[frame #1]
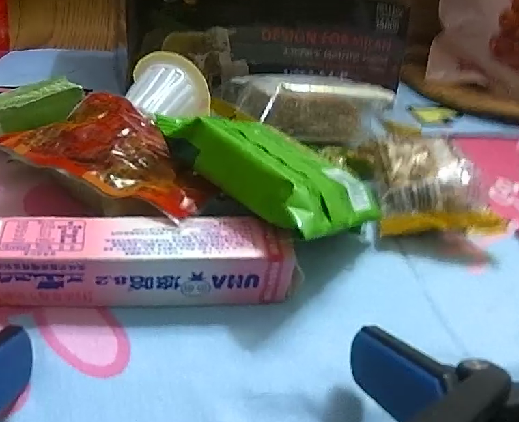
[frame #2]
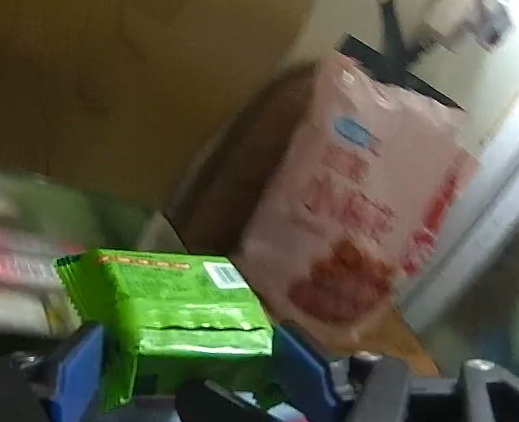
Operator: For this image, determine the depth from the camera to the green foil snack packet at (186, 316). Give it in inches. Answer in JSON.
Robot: {"answer_in": 6.1}
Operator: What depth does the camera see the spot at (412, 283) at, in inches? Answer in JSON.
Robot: {"answer_in": 28.6}
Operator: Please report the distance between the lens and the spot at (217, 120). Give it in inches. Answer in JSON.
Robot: {"answer_in": 15.5}
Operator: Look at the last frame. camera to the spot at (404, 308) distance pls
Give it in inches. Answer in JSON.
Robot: {"answer_in": 28.6}
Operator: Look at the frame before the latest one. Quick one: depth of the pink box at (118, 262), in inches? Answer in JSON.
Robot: {"answer_in": 6.1}
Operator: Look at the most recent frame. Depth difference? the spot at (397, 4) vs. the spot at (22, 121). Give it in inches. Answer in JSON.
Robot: {"answer_in": 4.2}
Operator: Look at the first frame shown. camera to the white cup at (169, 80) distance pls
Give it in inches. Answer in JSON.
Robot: {"answer_in": 10.2}
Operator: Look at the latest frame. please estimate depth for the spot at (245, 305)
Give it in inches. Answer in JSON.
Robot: {"answer_in": 6.8}
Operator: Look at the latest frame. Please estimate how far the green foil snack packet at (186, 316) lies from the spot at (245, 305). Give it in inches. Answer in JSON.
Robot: {"answer_in": 1.0}
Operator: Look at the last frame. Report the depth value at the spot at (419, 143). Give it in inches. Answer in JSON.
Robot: {"answer_in": 17.0}
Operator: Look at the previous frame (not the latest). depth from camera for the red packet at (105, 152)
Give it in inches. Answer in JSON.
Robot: {"answer_in": 7.6}
